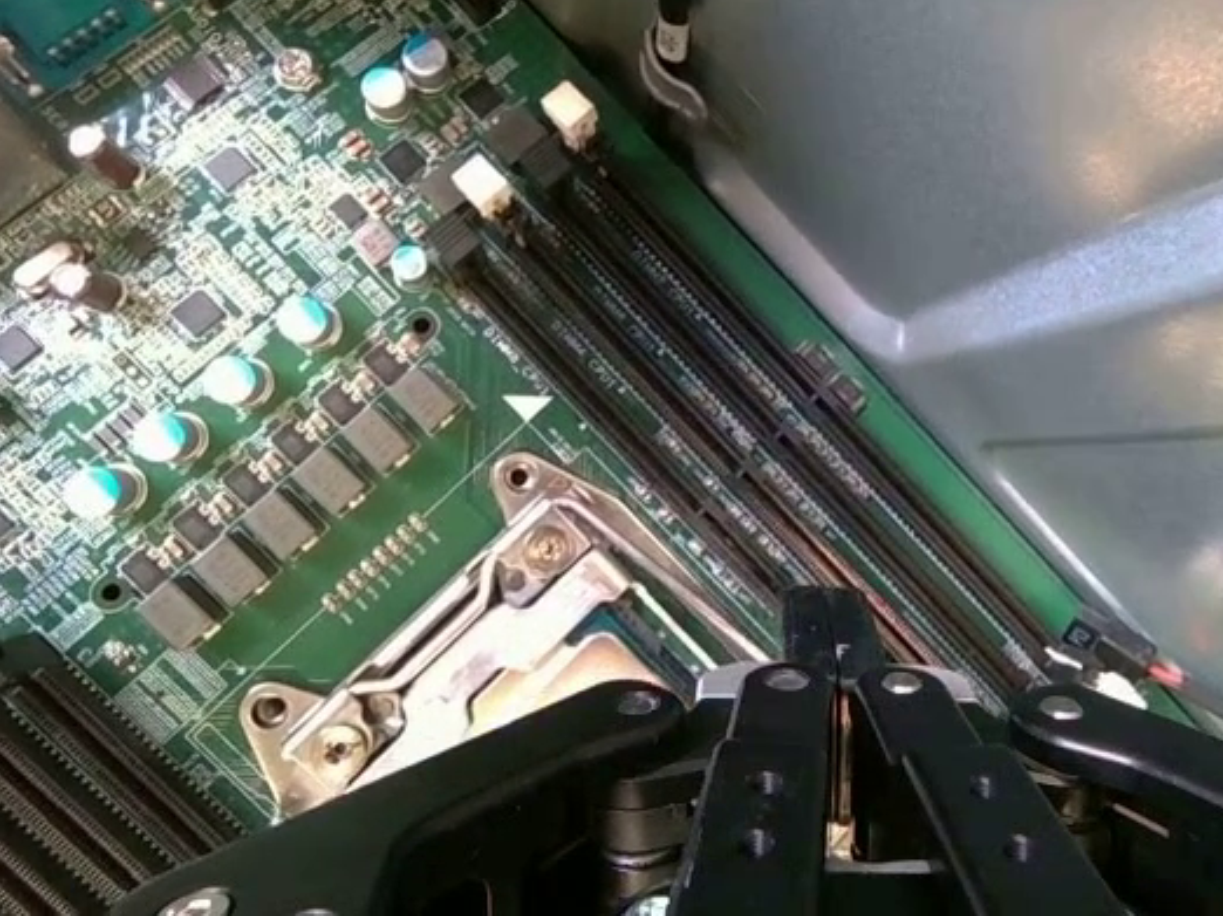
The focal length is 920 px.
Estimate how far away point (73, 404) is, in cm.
15.3
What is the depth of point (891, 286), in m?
0.165
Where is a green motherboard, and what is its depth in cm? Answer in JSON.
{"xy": [600, 331], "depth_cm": 17.1}
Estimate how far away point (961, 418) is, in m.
0.171
